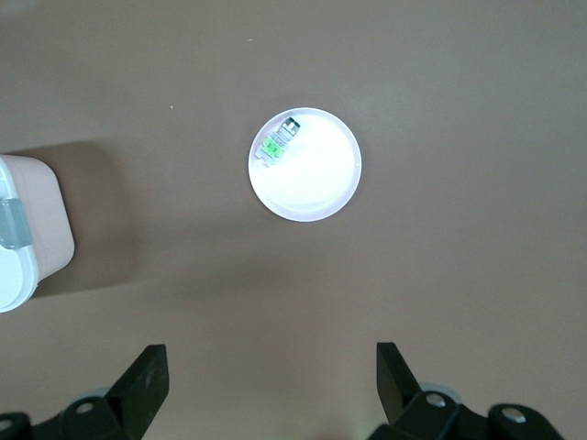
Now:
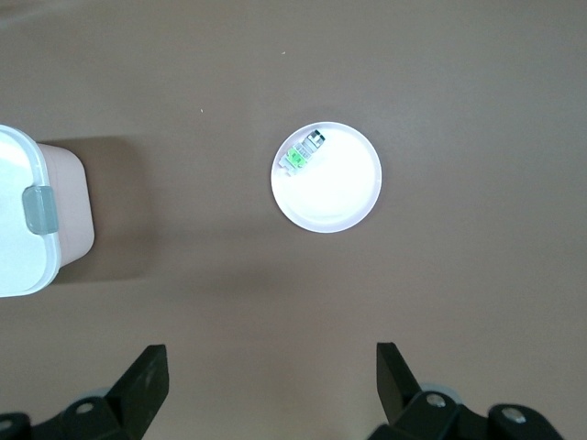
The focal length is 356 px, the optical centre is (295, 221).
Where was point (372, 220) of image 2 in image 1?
[356, 204]
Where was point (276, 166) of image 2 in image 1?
[253, 157]
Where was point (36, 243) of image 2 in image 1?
[9, 258]
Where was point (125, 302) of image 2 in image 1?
[113, 308]
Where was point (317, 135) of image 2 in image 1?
[292, 122]
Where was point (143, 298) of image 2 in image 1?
[131, 303]
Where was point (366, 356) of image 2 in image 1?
[360, 340]
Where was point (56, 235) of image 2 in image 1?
[30, 247]
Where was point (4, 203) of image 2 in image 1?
out of view
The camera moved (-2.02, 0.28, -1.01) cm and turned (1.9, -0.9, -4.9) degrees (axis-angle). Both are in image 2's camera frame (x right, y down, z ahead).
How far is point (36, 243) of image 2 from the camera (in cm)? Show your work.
In image 1: (9, 258)
Lens distortion: small
With the camera's turn undone = (9, 258) rotated by (-1.9, 0.9, 4.9) degrees = (15, 245)
Parallax in x = 15 - 36 = -21 px
Pixels from centre = 15 - 295 = -280 px
Depth = (focal length * move right - pixels from centre * move ahead) / parallax = (356 * (-2.02) - (-280) * (-1.01)) / (-21) = (-719.12 - 282.8) / (-21) = -1001.92 / (-21) = 47.7 cm
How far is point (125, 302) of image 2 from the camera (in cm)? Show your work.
In image 1: (113, 308)
Lens distortion: small
With the camera's turn undone = (113, 308) rotated by (-1.9, 0.9, 4.9) degrees = (111, 304)
Parallax in x = 111 - 125 = -14 px
Pixels from centre = 111 - 295 = -184 px
Depth = (focal length * move right - pixels from centre * move ahead) / parallax = (356 * (-2.02) - (-184) * (-1.01)) / (-14) = (-719.12 - 185.84) / (-14) = -904.96 / (-14) = 64.6 cm
